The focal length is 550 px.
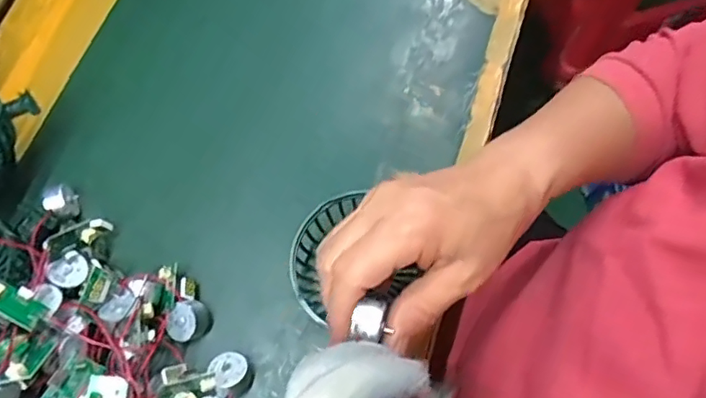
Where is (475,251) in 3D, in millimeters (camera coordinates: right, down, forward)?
(55, 24, 243)

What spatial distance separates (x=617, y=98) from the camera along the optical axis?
318 mm

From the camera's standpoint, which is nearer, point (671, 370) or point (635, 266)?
point (671, 370)

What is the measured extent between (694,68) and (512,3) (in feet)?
0.468

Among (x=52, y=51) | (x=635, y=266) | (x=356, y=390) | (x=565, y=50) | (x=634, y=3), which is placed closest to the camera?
(x=356, y=390)

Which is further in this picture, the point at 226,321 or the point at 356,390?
the point at 226,321

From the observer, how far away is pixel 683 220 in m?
0.269

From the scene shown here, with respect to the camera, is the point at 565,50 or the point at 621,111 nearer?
the point at 621,111

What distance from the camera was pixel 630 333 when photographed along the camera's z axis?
0.849 feet

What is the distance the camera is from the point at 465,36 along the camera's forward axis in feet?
1.330

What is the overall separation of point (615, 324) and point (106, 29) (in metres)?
0.420

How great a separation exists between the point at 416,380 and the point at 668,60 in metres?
0.273

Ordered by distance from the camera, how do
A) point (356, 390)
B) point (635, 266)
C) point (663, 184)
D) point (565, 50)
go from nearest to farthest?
point (356, 390)
point (635, 266)
point (663, 184)
point (565, 50)

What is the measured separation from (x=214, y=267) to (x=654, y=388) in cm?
26.7

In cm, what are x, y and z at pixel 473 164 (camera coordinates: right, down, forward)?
(6.1, -1.7, 27.4)

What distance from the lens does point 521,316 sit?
33.9cm

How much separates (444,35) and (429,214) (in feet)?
0.718

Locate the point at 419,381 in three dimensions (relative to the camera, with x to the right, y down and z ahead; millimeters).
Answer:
(22, 60, 180)

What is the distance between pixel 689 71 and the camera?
0.322 m

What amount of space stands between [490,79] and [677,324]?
0.211 m

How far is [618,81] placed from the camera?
329 millimetres

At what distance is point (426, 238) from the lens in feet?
0.767

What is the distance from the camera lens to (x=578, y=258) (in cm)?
31.8
